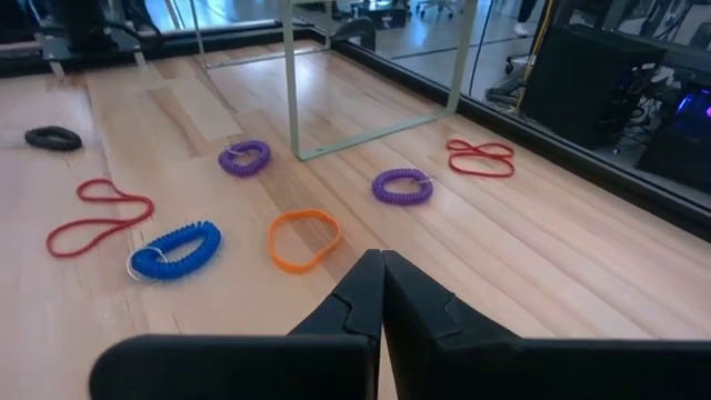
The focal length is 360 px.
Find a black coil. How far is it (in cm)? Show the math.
Pixel: (54, 138)
Endpoints: (24, 138), (80, 138)
Size in pixels = 80 - 24 = 56 px
Actual size ~ 5.4 cm
Distance from the camera = focal length * actual size / size in pixels = 360 * 5.4 / 56 = 34.7 cm
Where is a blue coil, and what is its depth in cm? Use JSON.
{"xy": [173, 252], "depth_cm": 25.5}
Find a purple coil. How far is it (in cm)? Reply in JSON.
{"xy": [400, 185], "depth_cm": 33.1}
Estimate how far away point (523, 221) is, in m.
0.300
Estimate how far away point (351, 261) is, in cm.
25.7
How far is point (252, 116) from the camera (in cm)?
43.4
